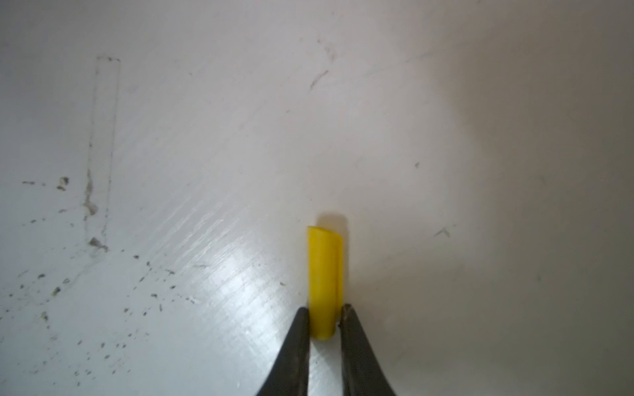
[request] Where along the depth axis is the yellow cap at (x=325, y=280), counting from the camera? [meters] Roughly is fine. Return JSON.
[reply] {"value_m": 0.09}
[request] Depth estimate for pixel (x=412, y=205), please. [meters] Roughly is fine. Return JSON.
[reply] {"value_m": 0.09}
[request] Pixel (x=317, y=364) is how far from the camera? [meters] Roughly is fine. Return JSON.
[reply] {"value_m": 0.10}
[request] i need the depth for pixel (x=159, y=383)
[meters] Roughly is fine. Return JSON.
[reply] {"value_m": 0.10}
